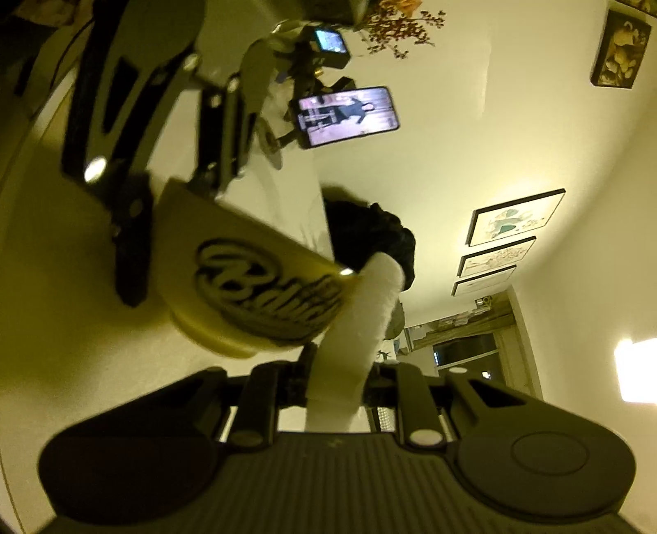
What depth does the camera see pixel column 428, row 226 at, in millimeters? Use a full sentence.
From where the picture was taken, pixel column 428, row 226 is about 1816 mm away.
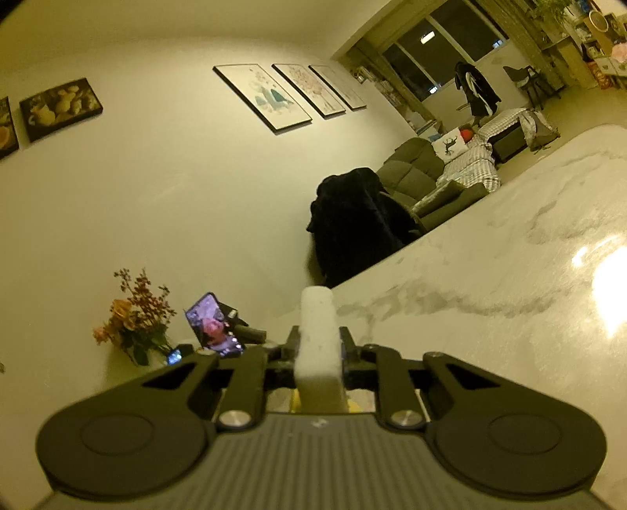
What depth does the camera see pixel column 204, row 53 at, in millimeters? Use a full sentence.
From where the picture was taken, pixel column 204, row 53 is about 1552 mm away.
